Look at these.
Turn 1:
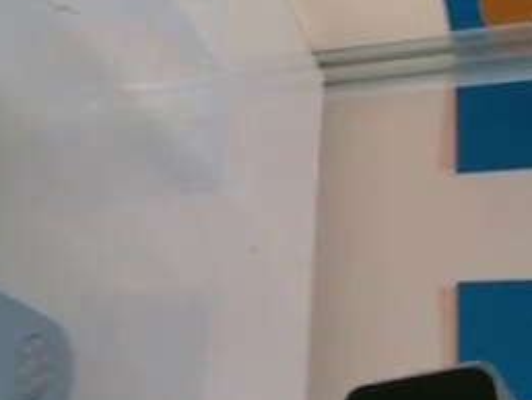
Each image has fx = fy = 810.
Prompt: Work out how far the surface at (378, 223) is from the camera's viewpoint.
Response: 80.6 centimeters

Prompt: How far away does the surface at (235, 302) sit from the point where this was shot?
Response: 56.5 centimeters

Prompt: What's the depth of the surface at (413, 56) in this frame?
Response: 84.6 centimeters

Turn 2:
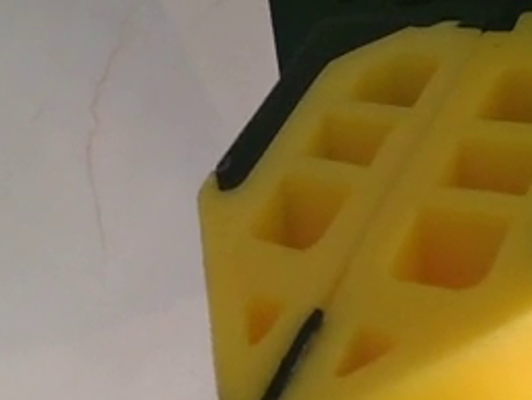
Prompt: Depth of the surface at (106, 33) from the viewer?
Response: 47.9 centimeters

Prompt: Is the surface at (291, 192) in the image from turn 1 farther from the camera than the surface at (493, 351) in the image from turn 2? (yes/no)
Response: yes

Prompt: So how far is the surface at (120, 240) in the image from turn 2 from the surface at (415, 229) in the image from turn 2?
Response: 35.5 centimeters

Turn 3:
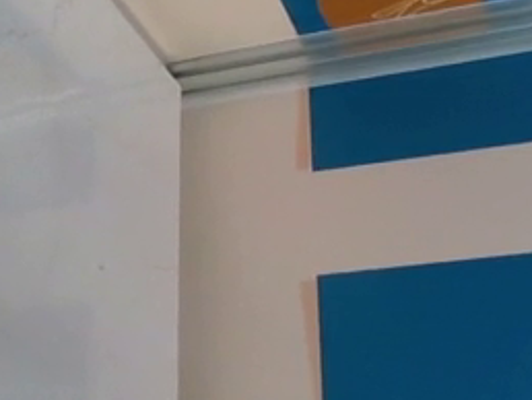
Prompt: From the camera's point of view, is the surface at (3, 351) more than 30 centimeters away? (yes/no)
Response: yes

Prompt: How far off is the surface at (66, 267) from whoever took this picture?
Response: 58.5 centimeters

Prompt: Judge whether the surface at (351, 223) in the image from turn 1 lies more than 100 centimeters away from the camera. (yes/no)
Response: no

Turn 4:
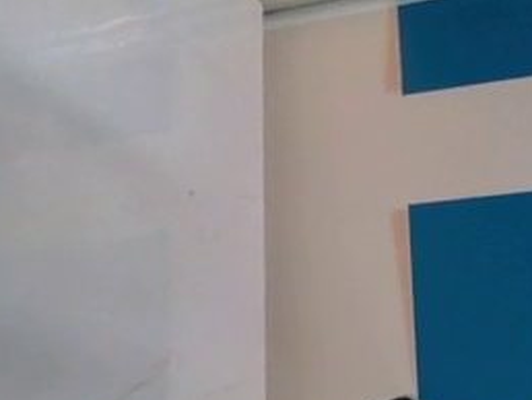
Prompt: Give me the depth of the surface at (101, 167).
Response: 49.2 centimeters

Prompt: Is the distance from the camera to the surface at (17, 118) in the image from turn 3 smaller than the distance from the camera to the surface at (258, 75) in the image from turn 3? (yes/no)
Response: yes

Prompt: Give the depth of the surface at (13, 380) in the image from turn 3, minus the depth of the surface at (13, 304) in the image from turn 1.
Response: 29.3 centimeters

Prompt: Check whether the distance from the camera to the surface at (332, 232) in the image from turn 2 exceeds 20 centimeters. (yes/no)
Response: no

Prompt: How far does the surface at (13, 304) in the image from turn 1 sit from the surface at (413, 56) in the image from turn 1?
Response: 69.6 centimeters

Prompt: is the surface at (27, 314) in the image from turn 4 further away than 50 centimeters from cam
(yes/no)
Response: no

